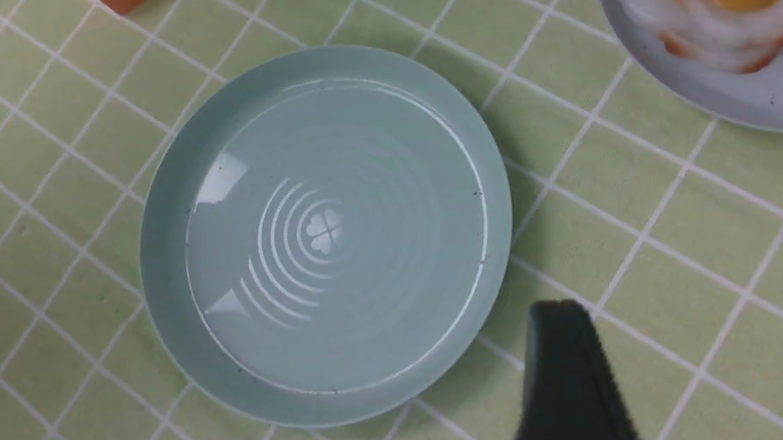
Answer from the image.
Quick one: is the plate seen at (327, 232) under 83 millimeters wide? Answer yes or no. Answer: No.
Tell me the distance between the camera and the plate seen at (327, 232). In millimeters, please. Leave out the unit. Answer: 395
